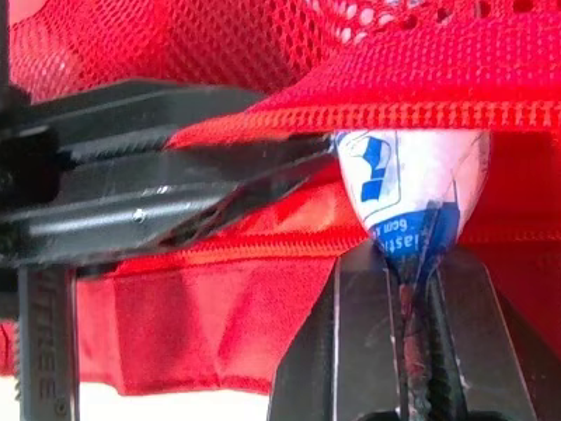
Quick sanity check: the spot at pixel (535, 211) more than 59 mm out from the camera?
Yes
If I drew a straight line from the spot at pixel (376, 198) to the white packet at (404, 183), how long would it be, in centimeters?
I'd say 0.5 cm.
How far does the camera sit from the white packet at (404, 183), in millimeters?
81 mm.
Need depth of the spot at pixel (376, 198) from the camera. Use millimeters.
Depth: 83 mm.
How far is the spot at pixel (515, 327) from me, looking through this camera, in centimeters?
Close to 6.6 cm.
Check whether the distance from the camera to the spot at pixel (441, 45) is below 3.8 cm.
No
